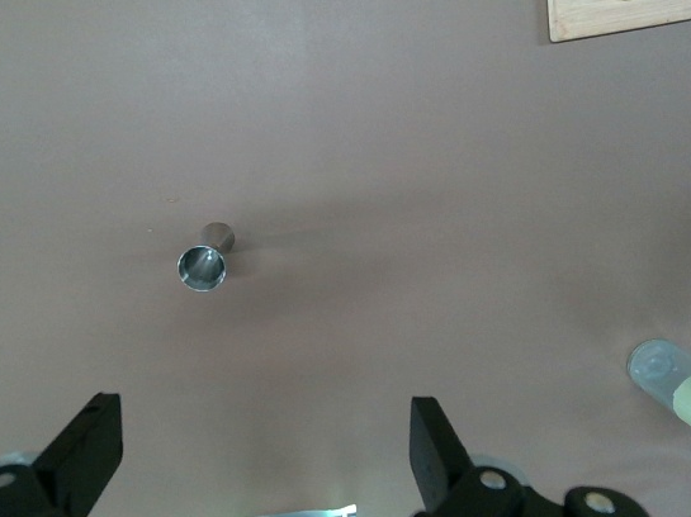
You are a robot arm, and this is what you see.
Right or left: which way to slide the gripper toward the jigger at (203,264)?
Left.
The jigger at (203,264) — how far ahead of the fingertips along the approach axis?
35.9 cm.
